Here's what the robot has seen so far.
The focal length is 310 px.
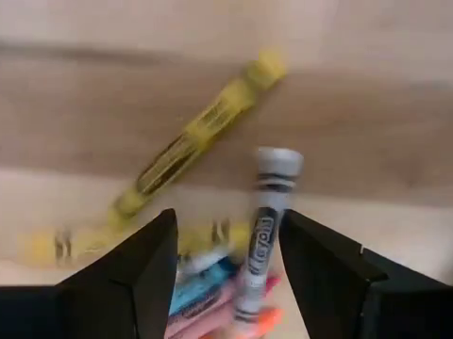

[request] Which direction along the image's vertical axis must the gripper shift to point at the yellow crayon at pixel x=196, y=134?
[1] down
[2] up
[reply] 2
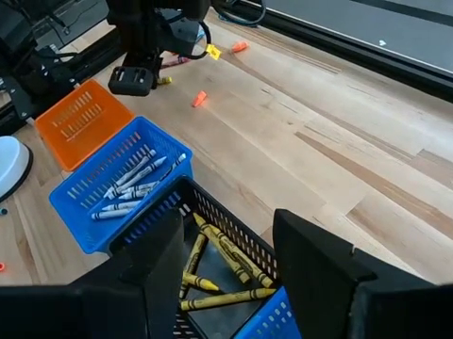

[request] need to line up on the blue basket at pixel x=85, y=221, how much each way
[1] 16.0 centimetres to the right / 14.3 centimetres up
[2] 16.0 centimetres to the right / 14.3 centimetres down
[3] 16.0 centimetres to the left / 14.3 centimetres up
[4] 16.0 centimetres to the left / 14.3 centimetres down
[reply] 4
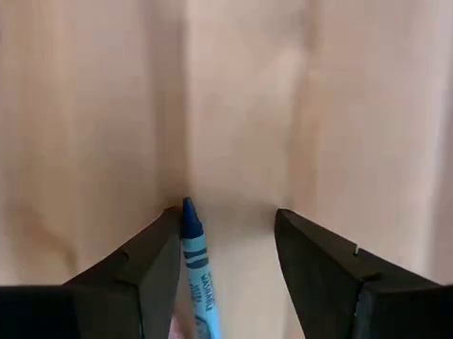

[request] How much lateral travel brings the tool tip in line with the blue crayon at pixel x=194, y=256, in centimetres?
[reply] 1.4 centimetres to the left.
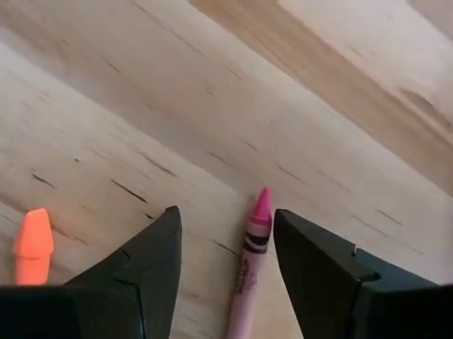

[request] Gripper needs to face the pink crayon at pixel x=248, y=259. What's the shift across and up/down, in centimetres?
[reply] 0.6 centimetres to the right / 1.6 centimetres down.
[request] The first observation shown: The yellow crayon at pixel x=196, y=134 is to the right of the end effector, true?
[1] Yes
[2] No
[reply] 2
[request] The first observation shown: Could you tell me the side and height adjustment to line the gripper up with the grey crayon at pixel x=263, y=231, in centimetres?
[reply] 1.2 centimetres to the right / 0.5 centimetres down.
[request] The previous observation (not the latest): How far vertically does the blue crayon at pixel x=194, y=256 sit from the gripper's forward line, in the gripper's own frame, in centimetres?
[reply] 1.1 centimetres down.
